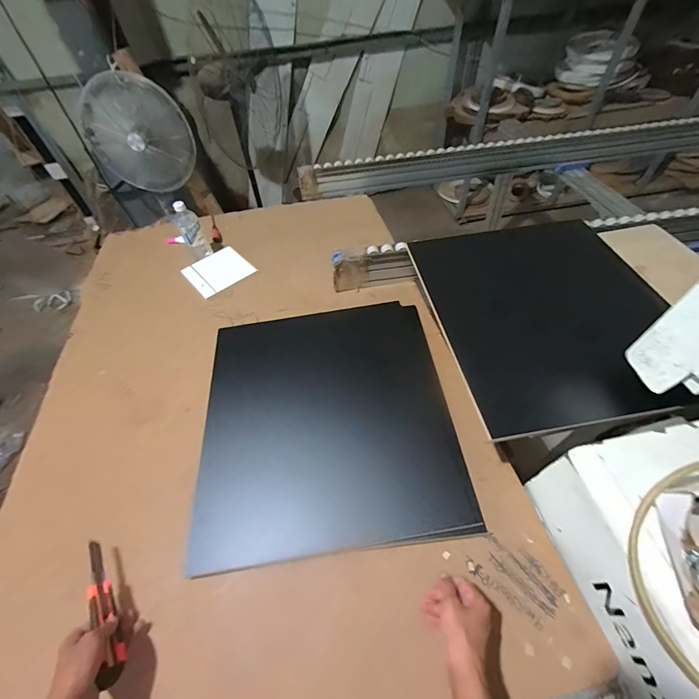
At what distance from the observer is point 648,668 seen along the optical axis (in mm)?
442

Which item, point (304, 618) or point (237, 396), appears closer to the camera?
point (304, 618)

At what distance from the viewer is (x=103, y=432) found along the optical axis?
777 millimetres

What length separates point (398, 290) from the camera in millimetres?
1001

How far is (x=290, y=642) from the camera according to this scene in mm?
526

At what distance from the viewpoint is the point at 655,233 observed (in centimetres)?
96.4

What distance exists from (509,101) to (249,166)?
5.822 feet

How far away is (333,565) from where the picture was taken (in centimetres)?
58.7

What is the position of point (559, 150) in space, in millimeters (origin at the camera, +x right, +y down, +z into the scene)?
(902, -853, 1416)

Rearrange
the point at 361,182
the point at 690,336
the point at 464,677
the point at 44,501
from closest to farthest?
the point at 464,677
the point at 690,336
the point at 44,501
the point at 361,182

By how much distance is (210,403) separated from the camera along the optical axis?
2.552ft

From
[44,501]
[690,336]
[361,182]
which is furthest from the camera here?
[361,182]

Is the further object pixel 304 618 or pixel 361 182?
pixel 361 182

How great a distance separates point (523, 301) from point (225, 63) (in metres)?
1.850

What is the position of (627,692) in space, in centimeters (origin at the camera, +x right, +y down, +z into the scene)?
(41.6, 51.3, 49.3)

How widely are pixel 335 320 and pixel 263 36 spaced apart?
213.0cm

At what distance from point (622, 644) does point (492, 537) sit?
0.657 ft

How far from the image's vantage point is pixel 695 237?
107.5 centimetres

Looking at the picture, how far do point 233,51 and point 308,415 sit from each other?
188.3cm

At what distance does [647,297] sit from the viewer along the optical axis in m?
0.728

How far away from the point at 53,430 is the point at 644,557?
3.707 ft

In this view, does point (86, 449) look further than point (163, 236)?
No

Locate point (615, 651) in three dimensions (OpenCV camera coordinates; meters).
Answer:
(0.393, 0.447, 0.488)
